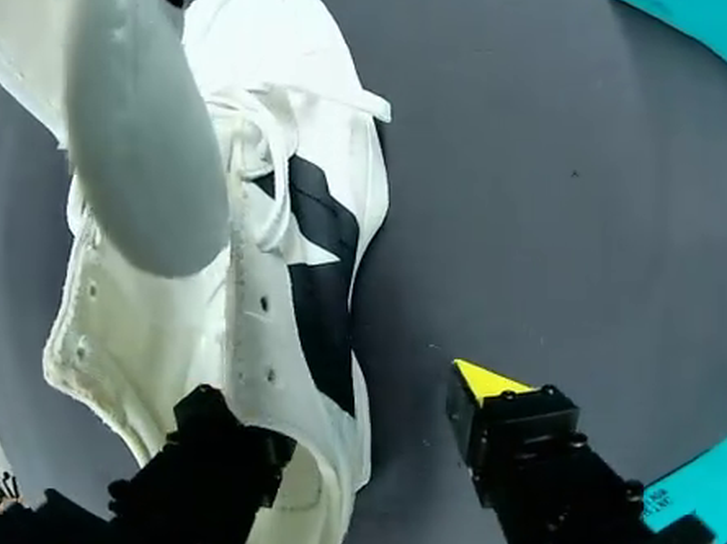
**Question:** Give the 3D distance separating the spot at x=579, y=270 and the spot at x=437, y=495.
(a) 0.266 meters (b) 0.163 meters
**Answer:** b

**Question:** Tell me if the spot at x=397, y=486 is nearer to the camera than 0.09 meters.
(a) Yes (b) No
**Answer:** b

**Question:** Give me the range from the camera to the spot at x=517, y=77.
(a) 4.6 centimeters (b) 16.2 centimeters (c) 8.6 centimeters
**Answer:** b

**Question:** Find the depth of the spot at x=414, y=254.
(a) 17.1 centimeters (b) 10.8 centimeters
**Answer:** a

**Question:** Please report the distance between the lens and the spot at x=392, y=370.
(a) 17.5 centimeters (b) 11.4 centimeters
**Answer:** a

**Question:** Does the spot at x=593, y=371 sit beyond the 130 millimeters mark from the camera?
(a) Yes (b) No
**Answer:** a

